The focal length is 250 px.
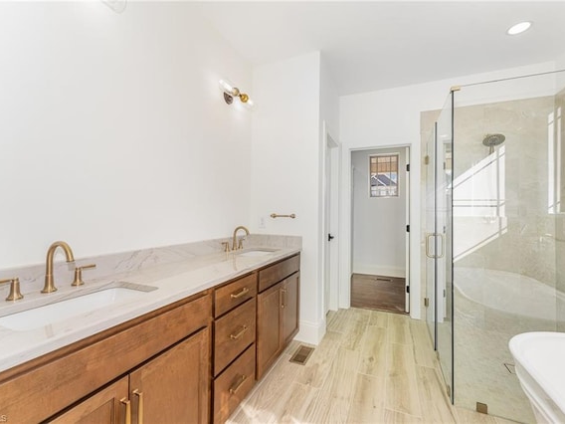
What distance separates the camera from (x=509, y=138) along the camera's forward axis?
2.43 m

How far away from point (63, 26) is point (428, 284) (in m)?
3.66

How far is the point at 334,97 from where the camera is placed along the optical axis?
316cm

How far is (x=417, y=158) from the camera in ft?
10.0

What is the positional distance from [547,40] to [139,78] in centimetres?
343

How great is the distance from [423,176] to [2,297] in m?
3.55

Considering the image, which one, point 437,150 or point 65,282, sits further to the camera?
point 437,150

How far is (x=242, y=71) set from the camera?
257 centimetres

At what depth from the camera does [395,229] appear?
4786mm

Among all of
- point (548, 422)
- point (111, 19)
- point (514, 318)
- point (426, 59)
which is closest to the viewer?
point (548, 422)

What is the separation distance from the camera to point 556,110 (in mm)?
2284

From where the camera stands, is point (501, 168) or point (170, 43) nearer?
point (170, 43)

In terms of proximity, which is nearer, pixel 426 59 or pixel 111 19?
pixel 111 19

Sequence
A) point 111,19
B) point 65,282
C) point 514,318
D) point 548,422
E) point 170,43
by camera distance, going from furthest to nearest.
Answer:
point 514,318 > point 170,43 > point 111,19 > point 65,282 > point 548,422

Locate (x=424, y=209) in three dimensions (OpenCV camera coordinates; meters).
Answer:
(1.71, -0.03, 3.04)

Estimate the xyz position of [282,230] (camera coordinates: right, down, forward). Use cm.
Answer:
(0, 19, 258)

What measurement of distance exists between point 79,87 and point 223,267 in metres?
1.21

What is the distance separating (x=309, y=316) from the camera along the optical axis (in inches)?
97.2

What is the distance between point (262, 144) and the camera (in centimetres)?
269

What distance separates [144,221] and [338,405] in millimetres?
1727

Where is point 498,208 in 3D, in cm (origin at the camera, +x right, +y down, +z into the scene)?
(211, -3, 245)

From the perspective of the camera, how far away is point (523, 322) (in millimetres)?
2120

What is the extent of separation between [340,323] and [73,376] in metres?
2.60
